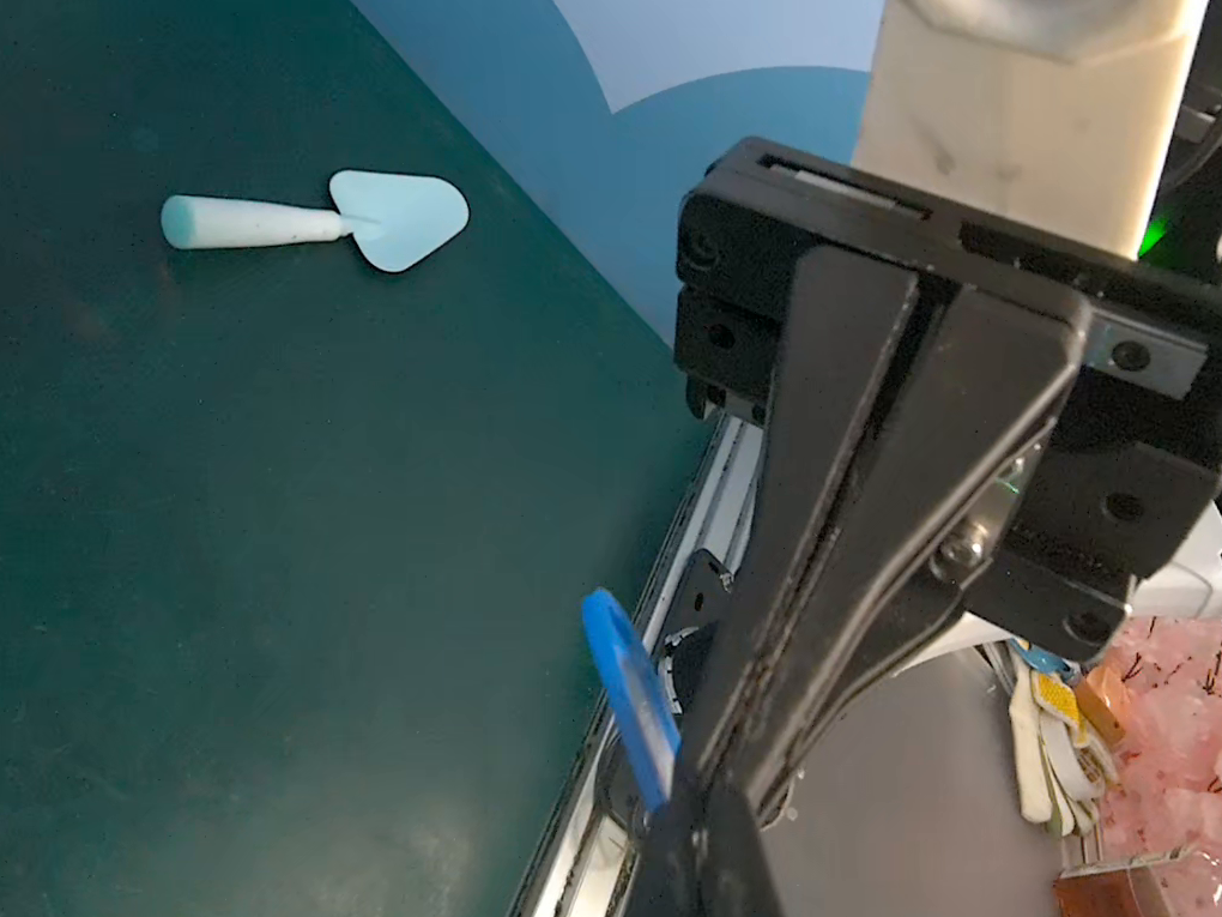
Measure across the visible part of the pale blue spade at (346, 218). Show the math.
Physical span ≈ 18.2 cm
Edges: (164, 203), (462, 228)
Span in the image = √((462 − 164)² + (228 − 203)²) = 299 px
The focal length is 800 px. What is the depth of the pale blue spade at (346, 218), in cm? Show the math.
Distance = focal length × physical span ÷ span in the image = 800 × 18.2 ÷ 299 = 48.7 cm
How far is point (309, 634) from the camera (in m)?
0.39
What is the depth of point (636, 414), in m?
0.64
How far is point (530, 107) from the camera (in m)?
0.69
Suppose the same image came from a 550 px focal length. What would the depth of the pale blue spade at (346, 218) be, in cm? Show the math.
Distance = focal length × physical span ÷ span in the image = 550 × 18.2 ÷ 299 = 33.5 cm
